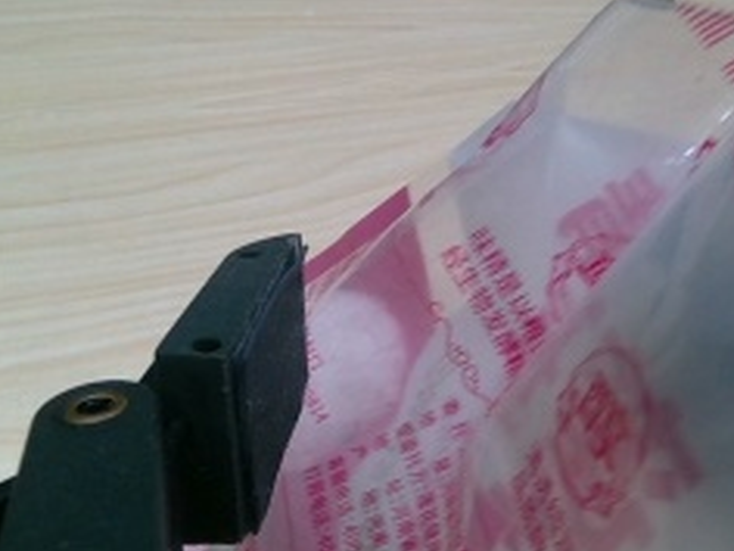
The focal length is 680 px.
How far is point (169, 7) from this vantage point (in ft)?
1.286

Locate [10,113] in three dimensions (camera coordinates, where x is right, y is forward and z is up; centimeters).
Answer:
(-15.4, 31.1, 7.0)

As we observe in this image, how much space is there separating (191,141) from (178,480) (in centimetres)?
25.2

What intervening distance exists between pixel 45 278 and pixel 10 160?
72 mm

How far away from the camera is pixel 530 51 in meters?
0.407

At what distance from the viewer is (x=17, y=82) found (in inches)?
12.87

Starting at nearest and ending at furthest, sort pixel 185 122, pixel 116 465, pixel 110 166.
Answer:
pixel 116 465
pixel 110 166
pixel 185 122

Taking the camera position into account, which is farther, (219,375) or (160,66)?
(160,66)

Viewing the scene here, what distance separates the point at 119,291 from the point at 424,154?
0.151 meters

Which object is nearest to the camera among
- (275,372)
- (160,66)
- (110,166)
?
(275,372)

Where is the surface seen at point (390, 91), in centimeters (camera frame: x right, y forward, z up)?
(1.3, 35.7, 9.6)

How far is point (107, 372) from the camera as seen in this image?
8.78 inches

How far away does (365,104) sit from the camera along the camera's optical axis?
0.346m

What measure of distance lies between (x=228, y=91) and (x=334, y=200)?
0.093 m

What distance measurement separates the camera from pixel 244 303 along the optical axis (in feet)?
0.295

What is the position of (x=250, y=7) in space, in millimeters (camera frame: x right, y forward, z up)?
(-67, 404, 156)

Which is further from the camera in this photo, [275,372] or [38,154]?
[38,154]

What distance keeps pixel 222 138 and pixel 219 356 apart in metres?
0.250

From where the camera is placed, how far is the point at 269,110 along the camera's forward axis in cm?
33.3

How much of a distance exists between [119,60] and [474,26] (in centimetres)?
20.9

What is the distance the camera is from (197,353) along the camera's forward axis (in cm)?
8.0

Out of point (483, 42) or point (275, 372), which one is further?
point (483, 42)

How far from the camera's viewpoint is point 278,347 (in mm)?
93
